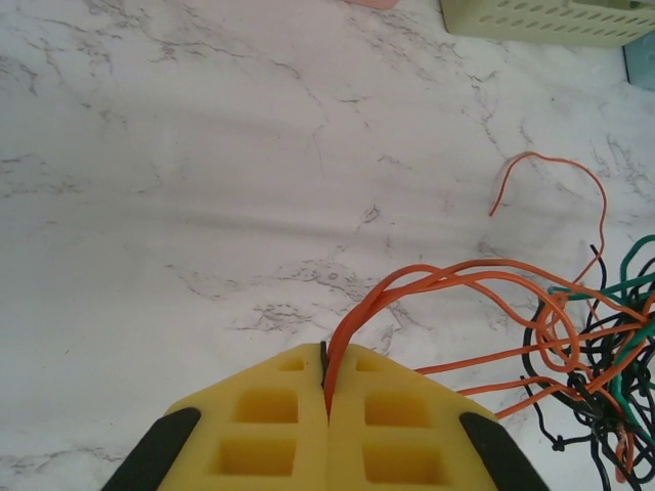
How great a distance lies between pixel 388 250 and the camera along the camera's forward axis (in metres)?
0.238

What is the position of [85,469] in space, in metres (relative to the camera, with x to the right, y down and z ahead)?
(-0.102, 0.095, 0.167)

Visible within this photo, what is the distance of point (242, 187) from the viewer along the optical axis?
0.209 meters

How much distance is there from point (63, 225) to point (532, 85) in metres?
0.329

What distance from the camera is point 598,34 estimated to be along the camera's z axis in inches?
12.25

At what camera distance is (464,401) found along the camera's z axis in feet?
0.222

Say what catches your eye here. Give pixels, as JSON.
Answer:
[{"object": "knot", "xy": [604, 378]}]

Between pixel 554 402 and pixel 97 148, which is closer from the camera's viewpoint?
pixel 97 148

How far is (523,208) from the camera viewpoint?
286 mm

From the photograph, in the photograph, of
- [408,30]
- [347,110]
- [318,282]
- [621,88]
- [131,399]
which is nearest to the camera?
[131,399]

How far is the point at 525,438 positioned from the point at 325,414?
25.4 centimetres

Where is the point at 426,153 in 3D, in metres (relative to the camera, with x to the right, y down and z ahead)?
(0.065, -0.059, 0.259)

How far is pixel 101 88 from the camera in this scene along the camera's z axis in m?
0.189

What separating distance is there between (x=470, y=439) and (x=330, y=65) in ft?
0.747

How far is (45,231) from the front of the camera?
173mm

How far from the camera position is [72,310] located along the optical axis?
173mm

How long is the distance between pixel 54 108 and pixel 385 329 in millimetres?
200

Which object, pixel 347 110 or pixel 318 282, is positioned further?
pixel 347 110
